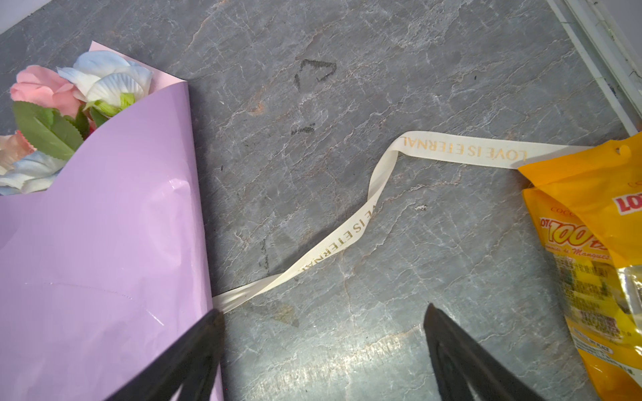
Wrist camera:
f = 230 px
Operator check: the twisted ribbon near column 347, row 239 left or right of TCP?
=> right
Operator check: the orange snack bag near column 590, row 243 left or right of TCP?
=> right
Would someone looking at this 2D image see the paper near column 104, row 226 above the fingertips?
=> Yes.
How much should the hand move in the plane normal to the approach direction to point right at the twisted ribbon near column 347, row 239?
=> It's 2.4 centimetres to the right and 4.6 centimetres down in the gripper's frame.
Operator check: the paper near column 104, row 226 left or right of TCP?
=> left
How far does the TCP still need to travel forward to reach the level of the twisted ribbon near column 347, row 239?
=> Approx. 11.2 centimetres.
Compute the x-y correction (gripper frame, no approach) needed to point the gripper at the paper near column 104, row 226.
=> Aligning the claw with the paper near column 104, row 226 in gripper coordinates takes 22.1 centimetres to the left and 4.3 centimetres down.
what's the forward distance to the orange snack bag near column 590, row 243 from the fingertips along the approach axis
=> Around 5.8 centimetres to go.
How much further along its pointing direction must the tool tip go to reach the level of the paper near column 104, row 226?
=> Roughly 13.0 centimetres.
